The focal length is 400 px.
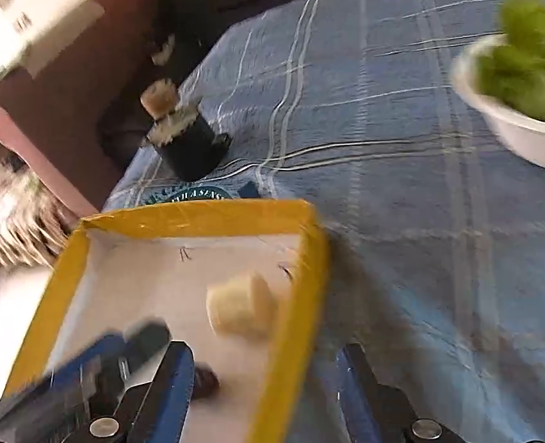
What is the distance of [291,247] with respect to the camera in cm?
26.4

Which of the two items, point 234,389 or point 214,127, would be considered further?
point 214,127

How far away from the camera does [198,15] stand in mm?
1401

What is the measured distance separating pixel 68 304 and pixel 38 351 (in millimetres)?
53

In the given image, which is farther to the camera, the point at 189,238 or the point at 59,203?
the point at 59,203

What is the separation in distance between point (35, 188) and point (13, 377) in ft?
5.616

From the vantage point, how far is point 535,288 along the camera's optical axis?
176 millimetres

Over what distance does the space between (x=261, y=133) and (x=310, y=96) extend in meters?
0.062

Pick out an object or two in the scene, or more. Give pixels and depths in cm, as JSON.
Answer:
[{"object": "plum", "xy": [207, 382], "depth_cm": 22.3}, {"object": "chunk", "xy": [241, 304], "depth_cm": 22.0}, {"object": "blue checked cloth", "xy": [491, 288], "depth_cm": 19.0}]

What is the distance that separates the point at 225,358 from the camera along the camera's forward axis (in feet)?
0.770

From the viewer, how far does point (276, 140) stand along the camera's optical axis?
1.138 ft

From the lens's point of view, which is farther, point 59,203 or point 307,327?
point 59,203

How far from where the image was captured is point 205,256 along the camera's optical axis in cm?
29.6

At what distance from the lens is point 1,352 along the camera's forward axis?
169.8 centimetres

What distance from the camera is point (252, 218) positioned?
0.266 meters

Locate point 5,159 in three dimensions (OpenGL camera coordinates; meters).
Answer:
(-2.002, 0.502, -2.447)

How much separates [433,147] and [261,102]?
19.4 centimetres

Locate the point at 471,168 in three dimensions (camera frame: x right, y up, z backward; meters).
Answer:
(0.134, 0.037, -0.240)
